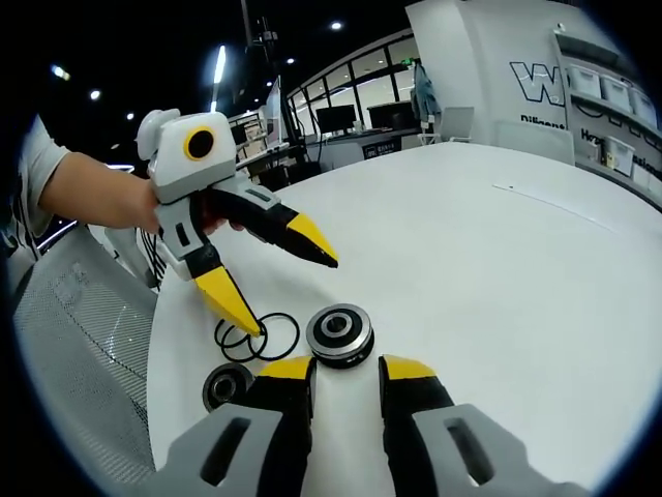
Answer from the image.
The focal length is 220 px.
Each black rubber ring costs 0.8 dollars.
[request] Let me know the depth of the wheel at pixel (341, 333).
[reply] Around 12.5 cm.
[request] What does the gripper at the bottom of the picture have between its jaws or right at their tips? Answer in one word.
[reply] Bearing
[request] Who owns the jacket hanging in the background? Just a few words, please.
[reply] Can't tell from the photo.
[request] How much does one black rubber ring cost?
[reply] One black rubber ring costs 0.8 dollars.
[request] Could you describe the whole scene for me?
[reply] A white table in an office-like room holds a few small round parts and some thin black rings. A person reaches in from the left with a white and grey hand-held gripper with yellow-tipped jaws, while a similar pair of jaws shows at the bottom. Monitors, chairs and shelves with white bins are in the background.
